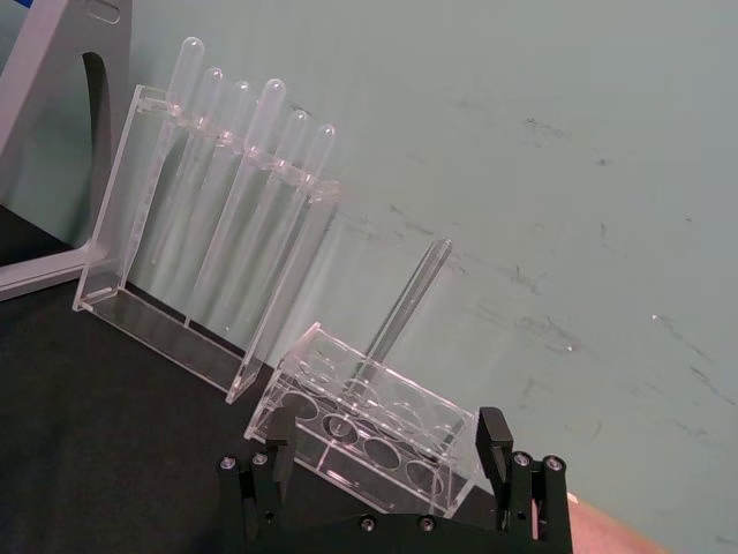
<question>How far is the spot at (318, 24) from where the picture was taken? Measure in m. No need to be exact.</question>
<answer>About 0.34 m</answer>
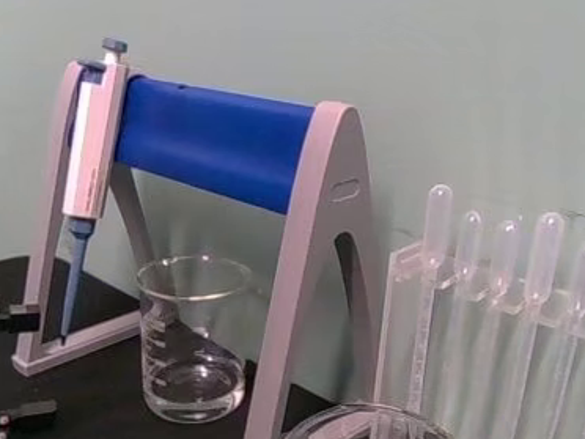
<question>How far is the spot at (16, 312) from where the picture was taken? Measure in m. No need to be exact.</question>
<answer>About 0.39 m</answer>
